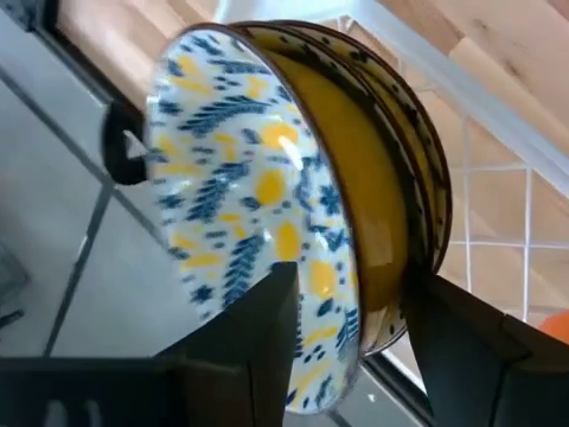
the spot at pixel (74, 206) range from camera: 217cm
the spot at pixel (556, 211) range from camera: 27cm
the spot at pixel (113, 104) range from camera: 46cm
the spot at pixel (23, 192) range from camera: 241cm
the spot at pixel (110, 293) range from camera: 233cm
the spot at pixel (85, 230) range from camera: 220cm
